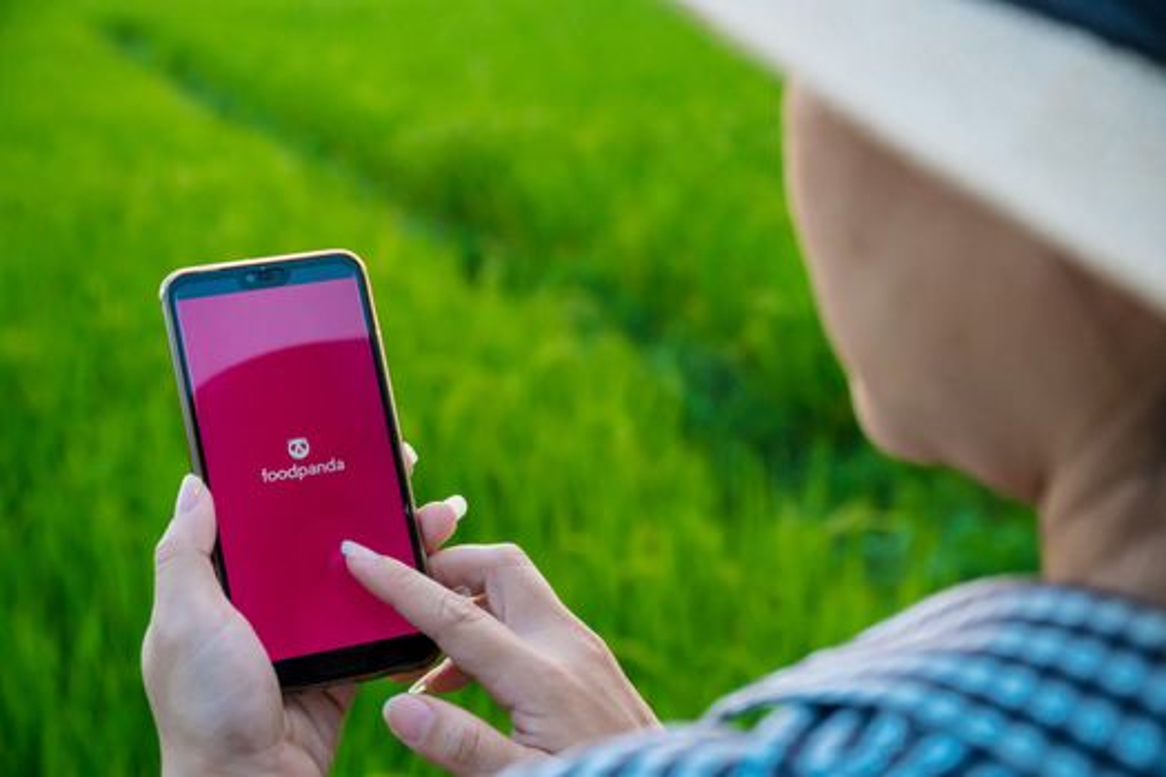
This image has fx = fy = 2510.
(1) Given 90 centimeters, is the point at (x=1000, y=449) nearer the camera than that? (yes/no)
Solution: yes
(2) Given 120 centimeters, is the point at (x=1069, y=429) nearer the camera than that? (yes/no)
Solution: yes
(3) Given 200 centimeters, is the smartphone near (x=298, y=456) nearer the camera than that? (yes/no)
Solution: yes
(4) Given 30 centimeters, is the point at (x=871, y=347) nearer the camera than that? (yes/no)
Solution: no
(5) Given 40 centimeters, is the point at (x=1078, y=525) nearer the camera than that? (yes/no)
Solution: no
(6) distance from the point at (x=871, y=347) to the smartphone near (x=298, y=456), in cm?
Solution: ~30.3 centimeters
